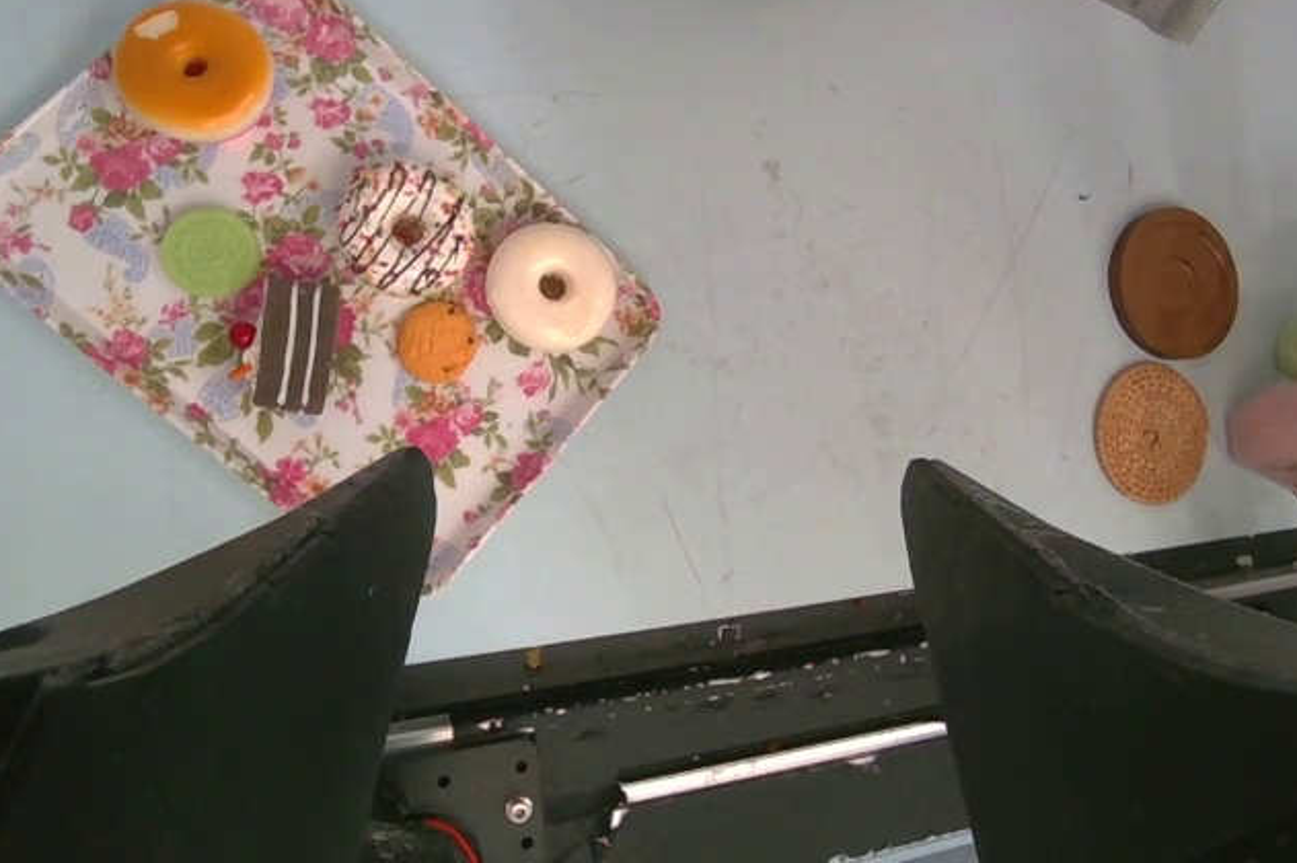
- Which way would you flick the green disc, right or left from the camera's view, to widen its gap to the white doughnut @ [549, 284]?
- Left
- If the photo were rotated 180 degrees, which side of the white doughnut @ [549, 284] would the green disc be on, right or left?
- Right
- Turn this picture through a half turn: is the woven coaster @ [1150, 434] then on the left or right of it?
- Left
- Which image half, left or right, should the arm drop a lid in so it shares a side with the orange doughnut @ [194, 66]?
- Left
